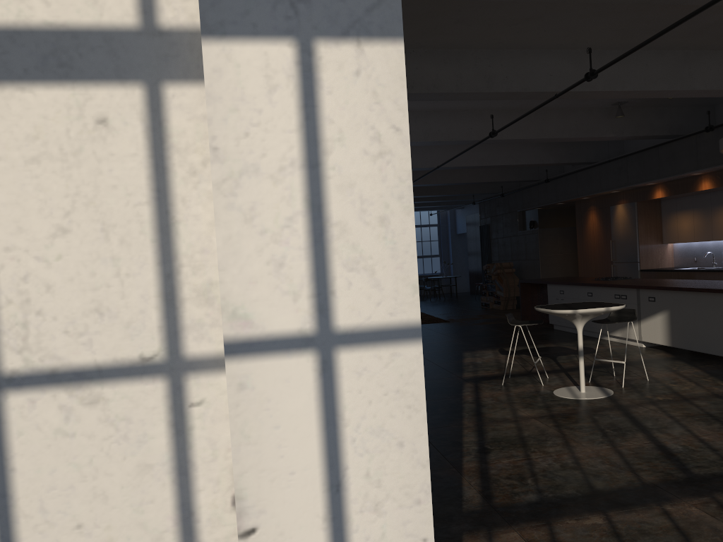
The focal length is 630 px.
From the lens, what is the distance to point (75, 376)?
1307 mm

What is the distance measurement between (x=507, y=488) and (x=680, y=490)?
107 cm

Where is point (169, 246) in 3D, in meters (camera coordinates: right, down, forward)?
(-0.47, -0.08, 1.34)

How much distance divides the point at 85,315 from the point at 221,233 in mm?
357

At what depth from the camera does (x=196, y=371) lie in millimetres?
1355

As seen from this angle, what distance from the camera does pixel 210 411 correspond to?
1362 mm

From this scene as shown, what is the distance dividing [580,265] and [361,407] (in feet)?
48.6

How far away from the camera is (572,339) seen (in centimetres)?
1083

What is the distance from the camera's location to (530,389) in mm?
7066

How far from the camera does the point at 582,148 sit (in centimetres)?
1390

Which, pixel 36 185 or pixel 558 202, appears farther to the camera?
pixel 558 202

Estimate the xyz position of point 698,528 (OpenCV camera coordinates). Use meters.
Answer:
(1.69, 1.33, 3.39)

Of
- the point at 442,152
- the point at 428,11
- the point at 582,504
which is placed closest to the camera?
the point at 582,504

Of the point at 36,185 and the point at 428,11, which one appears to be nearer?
the point at 36,185

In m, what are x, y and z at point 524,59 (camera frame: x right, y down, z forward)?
(1.62, -2.68, 7.45)

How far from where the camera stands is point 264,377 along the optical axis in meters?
1.25

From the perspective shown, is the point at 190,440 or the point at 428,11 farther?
the point at 428,11

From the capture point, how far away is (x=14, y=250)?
50.3 inches

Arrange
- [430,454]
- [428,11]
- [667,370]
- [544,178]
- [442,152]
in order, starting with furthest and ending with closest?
1. [544,178]
2. [442,152]
3. [667,370]
4. [428,11]
5. [430,454]

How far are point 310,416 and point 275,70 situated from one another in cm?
70

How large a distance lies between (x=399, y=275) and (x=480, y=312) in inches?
626

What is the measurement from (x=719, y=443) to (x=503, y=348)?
547cm

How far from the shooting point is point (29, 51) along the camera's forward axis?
127 cm
